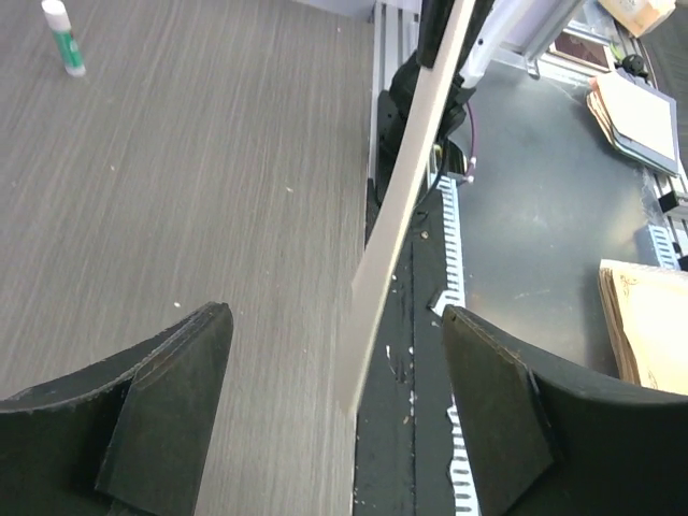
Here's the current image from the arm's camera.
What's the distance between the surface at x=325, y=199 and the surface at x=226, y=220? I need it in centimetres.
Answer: 12.1 cm
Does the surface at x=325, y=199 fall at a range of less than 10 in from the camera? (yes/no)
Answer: no
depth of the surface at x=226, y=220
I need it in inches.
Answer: 18.3 in
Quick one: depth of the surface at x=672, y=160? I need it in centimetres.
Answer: 71.2 cm
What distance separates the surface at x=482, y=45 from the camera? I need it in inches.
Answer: 16.1 in
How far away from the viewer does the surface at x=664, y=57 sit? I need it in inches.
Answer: 36.0 in
